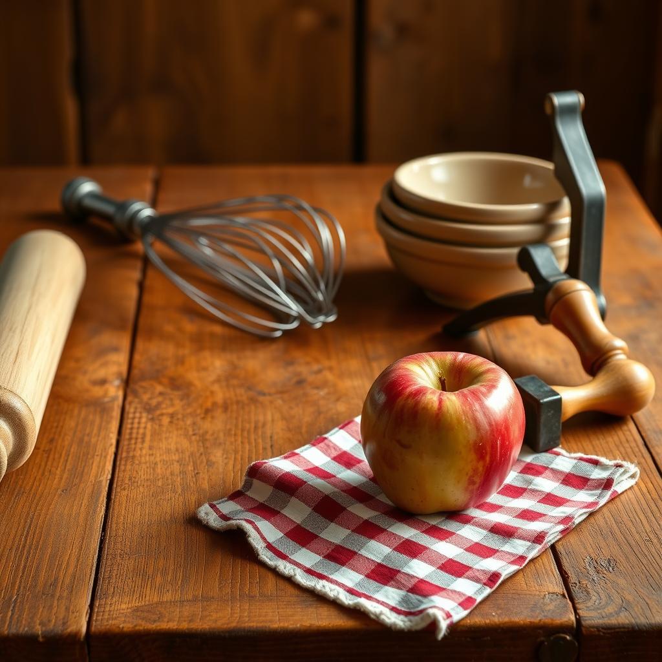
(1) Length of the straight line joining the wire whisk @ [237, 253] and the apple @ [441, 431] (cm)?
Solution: 34.5
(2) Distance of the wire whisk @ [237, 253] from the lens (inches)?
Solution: 40.1
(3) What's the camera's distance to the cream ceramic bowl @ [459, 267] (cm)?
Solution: 93.4
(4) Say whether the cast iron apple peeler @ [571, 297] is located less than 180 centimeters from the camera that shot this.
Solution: Yes.
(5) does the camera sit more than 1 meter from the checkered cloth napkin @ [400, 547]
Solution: No.
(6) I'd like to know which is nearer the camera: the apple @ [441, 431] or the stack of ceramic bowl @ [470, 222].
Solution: apple
